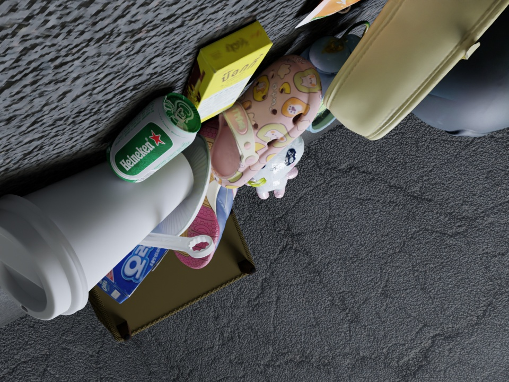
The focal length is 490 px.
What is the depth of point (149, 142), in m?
0.444
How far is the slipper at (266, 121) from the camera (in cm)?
57.9
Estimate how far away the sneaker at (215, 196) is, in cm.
73.2
